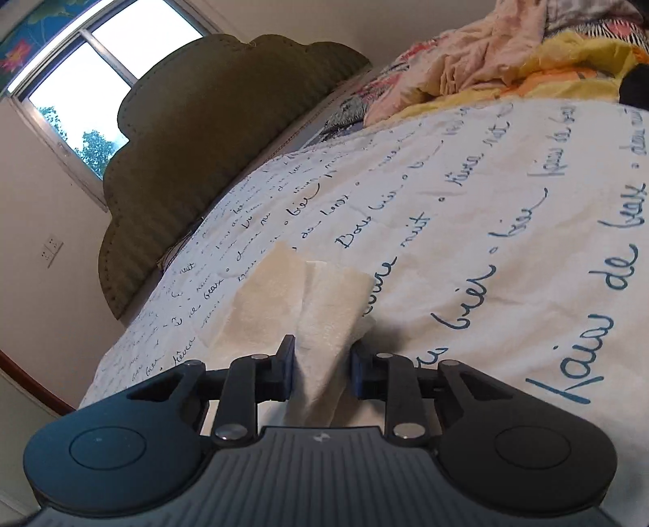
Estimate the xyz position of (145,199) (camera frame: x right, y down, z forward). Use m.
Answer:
(-0.852, -0.352, 1.258)

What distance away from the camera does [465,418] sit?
0.188 ft

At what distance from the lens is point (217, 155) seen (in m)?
1.393

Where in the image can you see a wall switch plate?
[51, 246]

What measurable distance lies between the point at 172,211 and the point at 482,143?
1.436m

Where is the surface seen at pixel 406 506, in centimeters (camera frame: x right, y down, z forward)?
(1.4, 3.8, 3.7)

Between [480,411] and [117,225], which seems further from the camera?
[117,225]

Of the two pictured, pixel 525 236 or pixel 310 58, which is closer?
pixel 525 236

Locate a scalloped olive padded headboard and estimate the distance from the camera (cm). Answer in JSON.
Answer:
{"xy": [211, 134], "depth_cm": 135.1}

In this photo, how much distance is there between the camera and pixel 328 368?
4.56 inches

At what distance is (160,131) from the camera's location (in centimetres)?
122.2

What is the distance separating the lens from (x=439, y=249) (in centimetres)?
16.5

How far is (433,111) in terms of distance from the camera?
307 millimetres

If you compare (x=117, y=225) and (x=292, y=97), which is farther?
(x=292, y=97)

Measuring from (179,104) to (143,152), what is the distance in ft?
1.002

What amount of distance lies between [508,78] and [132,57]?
1816mm

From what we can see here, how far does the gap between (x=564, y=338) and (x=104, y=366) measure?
88.3 cm

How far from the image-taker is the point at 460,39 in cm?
41.4

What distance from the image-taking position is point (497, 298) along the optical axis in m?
0.122
